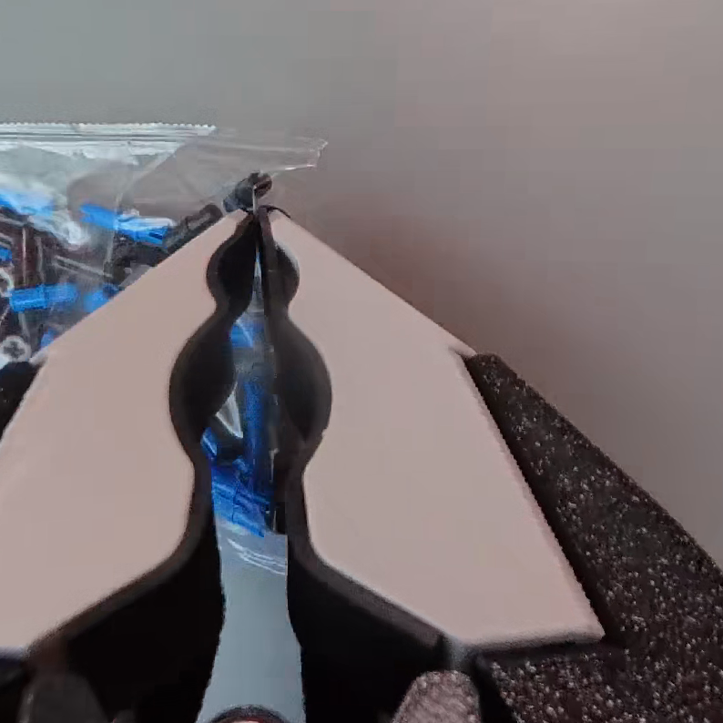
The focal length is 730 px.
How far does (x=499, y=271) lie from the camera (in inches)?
6.81

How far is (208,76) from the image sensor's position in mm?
188

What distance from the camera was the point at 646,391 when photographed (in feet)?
0.544

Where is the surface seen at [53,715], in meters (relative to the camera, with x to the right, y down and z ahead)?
(-0.025, 0.028, 0.058)

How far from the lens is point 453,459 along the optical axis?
0.279 feet

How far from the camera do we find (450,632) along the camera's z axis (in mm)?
69

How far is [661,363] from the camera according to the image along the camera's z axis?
16.6cm

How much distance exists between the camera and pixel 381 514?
0.078 metres

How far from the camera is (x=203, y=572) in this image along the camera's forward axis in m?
0.070

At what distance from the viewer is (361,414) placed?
9.0 centimetres
